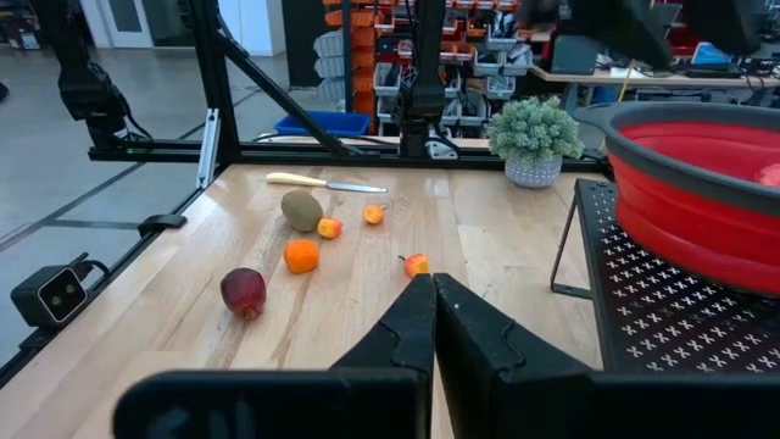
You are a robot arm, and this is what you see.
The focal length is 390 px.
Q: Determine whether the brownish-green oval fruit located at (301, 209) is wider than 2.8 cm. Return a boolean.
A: True
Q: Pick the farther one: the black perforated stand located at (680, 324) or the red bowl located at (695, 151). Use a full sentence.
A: Between the black perforated stand located at (680, 324) and the red bowl located at (695, 151), the object deeper in the scene is the red bowl.
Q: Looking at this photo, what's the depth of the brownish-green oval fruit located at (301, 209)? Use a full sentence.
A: The estimated depth of the brownish-green oval fruit located at (301, 209) from the camera is 54.4 cm.
